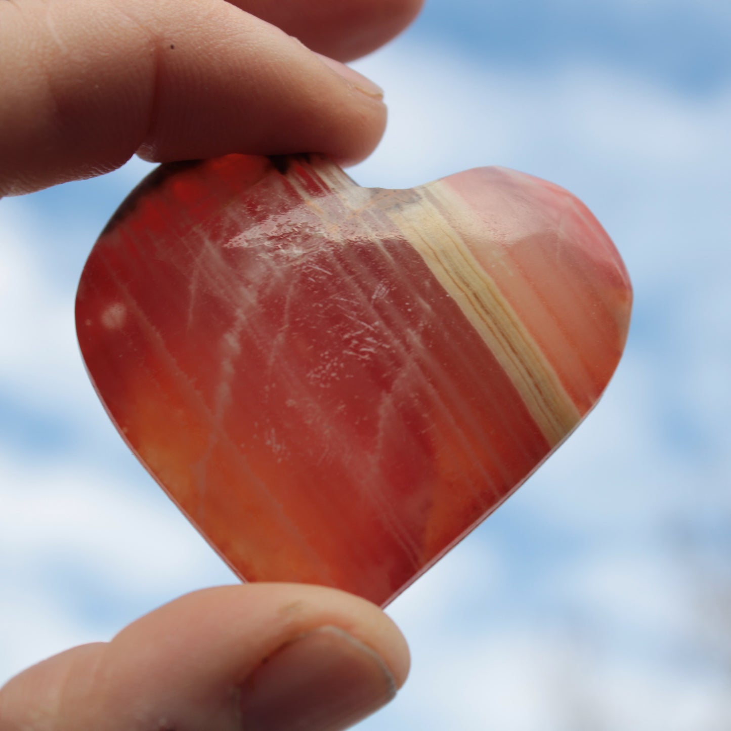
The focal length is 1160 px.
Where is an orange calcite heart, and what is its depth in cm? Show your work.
Location: (348, 356)
Endpoints: (89, 366), (624, 339)
Apparent size = √((624 − 89)² + (366 − 339)²) = 536 px
Physical size ≈ 5.7 cm
Depth = focal length × physical size / apparent size = 1160 × 5.7 / 536 = 12.3 cm
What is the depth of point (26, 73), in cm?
11.4
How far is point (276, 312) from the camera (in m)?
0.12
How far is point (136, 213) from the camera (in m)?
0.13
